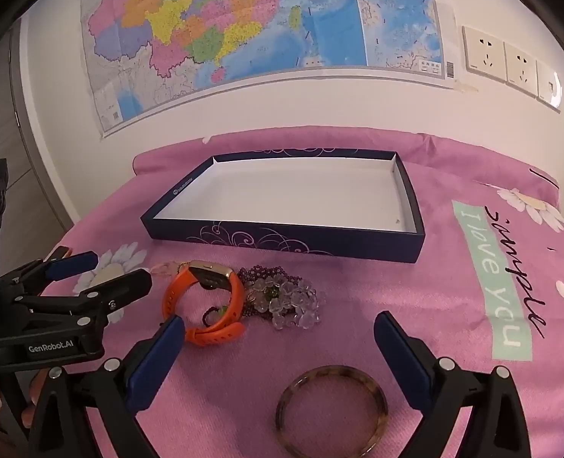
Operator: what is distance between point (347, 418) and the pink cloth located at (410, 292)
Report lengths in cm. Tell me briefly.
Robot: approx 10.1 cm
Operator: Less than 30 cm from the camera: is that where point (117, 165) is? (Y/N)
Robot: N.
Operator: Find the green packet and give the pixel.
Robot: I can't see the green packet here.
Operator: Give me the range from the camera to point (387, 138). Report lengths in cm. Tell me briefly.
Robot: Roughly 34.6 cm from the viewpoint.
